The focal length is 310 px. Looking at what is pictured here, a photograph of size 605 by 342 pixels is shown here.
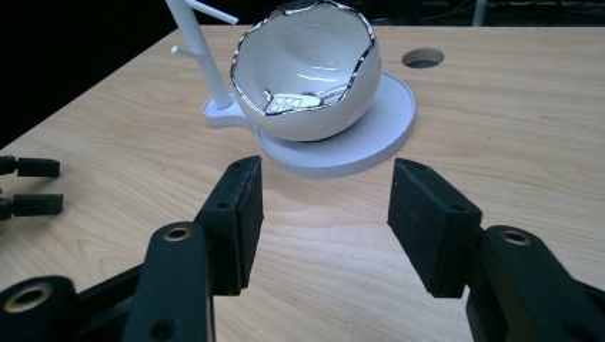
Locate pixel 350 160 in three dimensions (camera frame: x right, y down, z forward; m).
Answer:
(0.043, -0.009, 0.277)

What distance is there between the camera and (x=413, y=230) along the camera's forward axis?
0.292 ft

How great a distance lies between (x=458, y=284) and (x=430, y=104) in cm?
28.2

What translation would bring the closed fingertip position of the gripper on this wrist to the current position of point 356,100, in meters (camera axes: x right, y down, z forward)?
(0.035, -0.064, 0.141)

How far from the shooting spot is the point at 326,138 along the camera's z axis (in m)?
0.305

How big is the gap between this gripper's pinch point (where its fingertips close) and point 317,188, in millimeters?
170

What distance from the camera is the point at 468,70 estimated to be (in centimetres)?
35.0

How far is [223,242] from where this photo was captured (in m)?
0.076

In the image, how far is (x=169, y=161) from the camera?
36.2cm

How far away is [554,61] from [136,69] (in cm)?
63.8

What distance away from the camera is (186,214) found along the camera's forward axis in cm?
29.8

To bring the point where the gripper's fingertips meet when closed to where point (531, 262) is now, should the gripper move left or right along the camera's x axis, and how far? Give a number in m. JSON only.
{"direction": "right", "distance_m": 0.036}

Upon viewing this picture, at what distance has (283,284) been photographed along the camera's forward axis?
22.8cm

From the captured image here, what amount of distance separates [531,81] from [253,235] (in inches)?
13.87

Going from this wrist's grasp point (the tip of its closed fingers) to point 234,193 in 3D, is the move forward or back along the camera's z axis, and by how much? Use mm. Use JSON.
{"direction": "back", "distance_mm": 31}

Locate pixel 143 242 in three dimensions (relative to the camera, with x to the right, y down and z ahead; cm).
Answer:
(-14.7, 6.7, 28.6)

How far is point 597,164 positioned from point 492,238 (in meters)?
0.250

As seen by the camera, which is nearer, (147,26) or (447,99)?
(447,99)

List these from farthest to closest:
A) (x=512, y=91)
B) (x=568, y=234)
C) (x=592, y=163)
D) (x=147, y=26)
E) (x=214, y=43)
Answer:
(x=147, y=26) → (x=214, y=43) → (x=512, y=91) → (x=592, y=163) → (x=568, y=234)

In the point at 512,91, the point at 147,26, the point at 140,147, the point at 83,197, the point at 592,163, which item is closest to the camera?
the point at 592,163

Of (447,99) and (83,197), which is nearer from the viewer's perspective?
(447,99)

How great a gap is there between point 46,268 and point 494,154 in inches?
16.57

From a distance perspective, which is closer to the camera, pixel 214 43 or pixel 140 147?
pixel 140 147

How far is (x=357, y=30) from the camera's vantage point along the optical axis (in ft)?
0.907

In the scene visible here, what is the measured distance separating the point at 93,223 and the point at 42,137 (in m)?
0.267

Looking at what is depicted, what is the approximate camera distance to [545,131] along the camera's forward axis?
0.268 m

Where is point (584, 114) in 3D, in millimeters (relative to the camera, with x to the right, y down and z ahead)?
(248, -49, 271)
